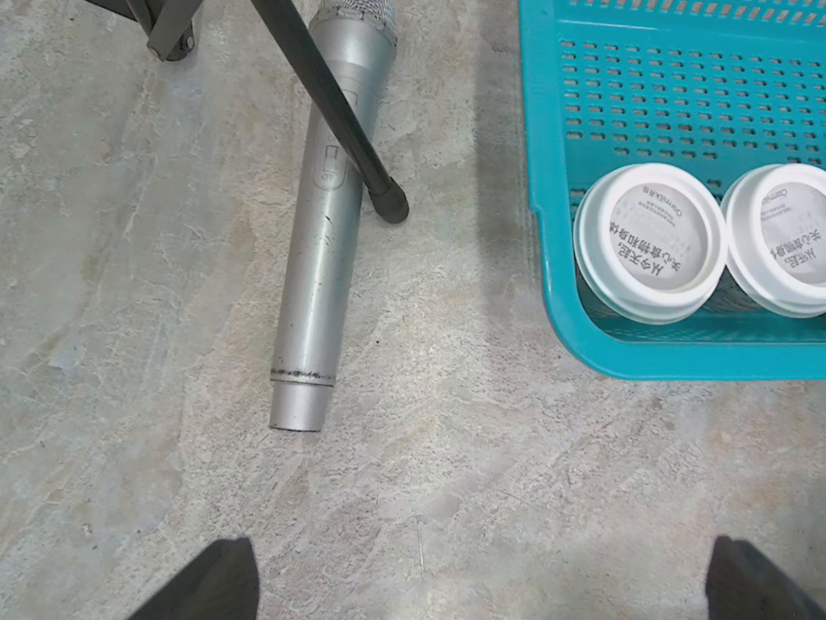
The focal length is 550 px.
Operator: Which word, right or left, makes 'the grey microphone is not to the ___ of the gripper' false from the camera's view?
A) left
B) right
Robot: A)
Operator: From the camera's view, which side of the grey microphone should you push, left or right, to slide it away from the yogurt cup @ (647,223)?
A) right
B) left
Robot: A)
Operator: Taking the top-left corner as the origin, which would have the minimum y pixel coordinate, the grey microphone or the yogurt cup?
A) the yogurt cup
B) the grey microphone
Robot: B)
